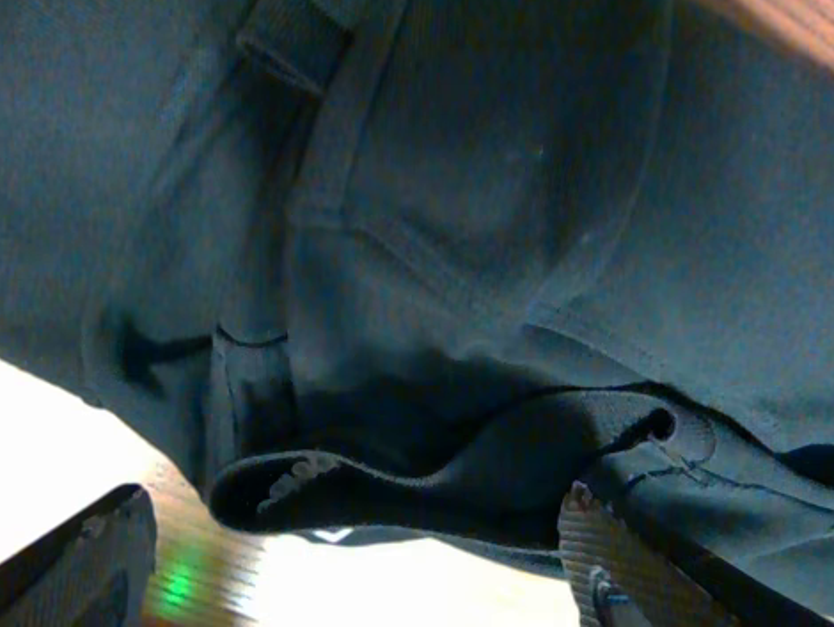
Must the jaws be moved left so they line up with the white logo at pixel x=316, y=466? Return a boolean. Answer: True
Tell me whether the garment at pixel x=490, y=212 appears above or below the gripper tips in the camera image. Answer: Above
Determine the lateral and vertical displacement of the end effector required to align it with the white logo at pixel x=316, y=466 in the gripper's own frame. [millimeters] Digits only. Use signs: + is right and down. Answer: -13, 57
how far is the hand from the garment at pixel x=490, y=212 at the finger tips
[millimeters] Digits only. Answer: 94
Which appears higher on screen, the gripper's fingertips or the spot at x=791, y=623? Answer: The gripper's fingertips
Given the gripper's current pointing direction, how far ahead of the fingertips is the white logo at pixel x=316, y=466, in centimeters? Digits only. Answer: 7.5
